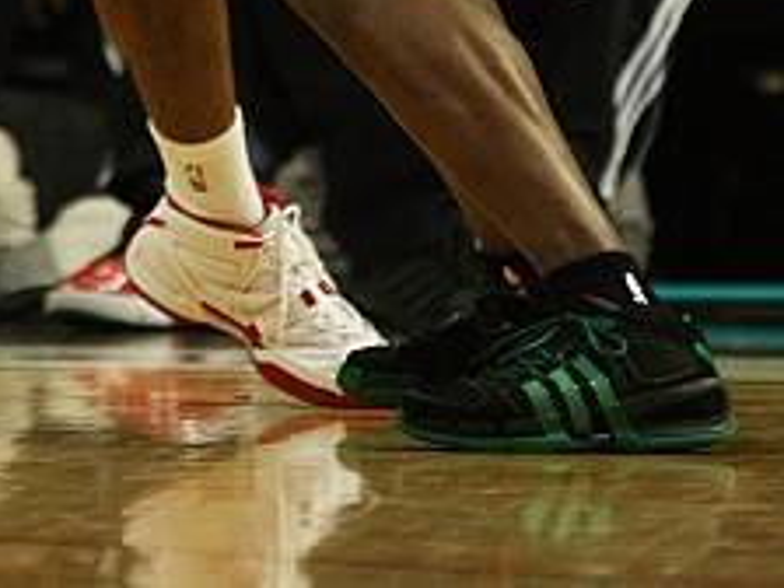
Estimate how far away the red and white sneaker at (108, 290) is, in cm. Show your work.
Opposite edges: (46, 314), (164, 314)
True span parallel to the image plane ≈ 21.0 cm
Apparent span = 164 - 46 = 118 px
Focal length ≈ 7680 px
Depth = focal length × true span / apparent span = 7680 × 21.0 / 118 = 1366.8 cm
